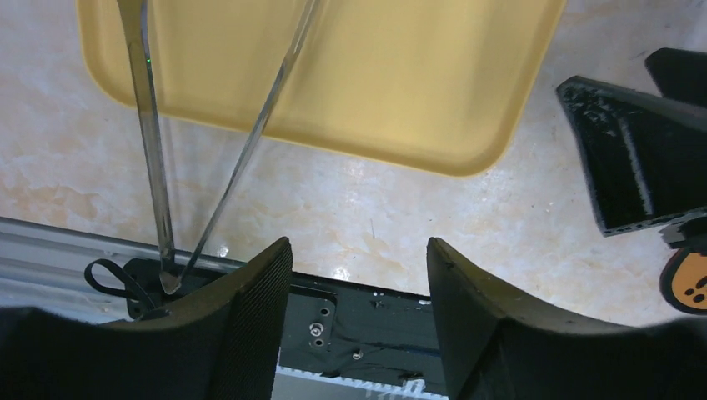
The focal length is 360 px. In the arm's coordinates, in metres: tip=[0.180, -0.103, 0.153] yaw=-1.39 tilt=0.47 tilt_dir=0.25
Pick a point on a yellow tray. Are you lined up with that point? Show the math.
Yellow tray: pixel (406, 91)
Where the gripper would land: (365, 158)
Error right in the picture: about 0.028 m
Error up in the picture: about 0.048 m
Picture right, in the arm's axes = (cos(yaw), sin(yaw)) = (cos(-1.39), sin(-1.39)) = (0.180, -0.984)
Picture up, in the arm's axes = (-sin(yaw), cos(yaw)) = (0.984, 0.180)
Move = error right * picture right + error up * picture up = 0.028 * (0.180, -0.984) + 0.048 * (0.984, 0.180) = (0.052, -0.019) m
New position = tip + move = (0.180, -0.103) + (0.052, -0.019) = (0.232, -0.122) m
Length of the move = sqrt(0.052^2 + (-0.019)^2) = 0.055 m
Lined up (within 0.02 m)? 0.055 >= 0.02, so no
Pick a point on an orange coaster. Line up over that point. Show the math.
Orange coaster: pixel (684, 277)
Where the gripper would land: (365, 158)
Error right in the picture: about 0.277 m
Error up in the picture: about -0.107 m
Picture right, in the arm's axes = (cos(yaw), sin(yaw)) = (cos(-1.39), sin(-1.39)) = (0.180, -0.984)
Picture up, in the arm's axes = (-sin(yaw), cos(yaw)) = (0.984, 0.180)
Move = error right * picture right + error up * picture up = 0.277 * (0.180, -0.984) + (-0.107) * (0.984, 0.180) = (-0.055, -0.292) m
New position = tip + move = (0.180, -0.103) + (-0.055, -0.292) = (0.125, -0.395) m
Length of the move = sqrt((-0.055)^2 + (-0.292)^2) = 0.297 m
Lined up before the move (within 0.02 m)? 0.297 >= 0.02, so no
